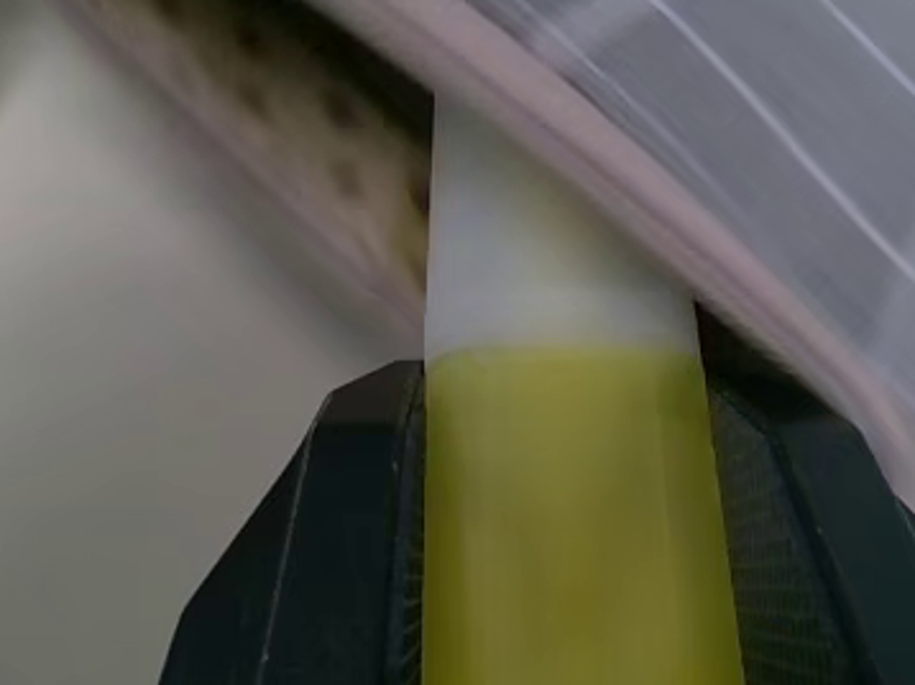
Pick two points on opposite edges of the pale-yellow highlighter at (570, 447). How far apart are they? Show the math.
Actual size ≈ 2.4 cm
Opposite edges: (428, 447), (714, 447)
Size in the image = 714 − 428 = 286 px
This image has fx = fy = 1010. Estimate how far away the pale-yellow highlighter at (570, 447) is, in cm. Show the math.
Distance = focal length × actual size ÷ size in the image = 1010 × 2.4 ÷ 286 = 8.5 cm
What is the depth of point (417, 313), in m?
0.11
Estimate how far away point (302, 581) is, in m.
0.07
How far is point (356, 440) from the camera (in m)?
0.08
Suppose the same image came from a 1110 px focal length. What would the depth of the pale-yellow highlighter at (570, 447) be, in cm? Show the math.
Distance = focal length × actual size ÷ size in the image = 1110 × 2.4 ÷ 286 = 9.3 cm
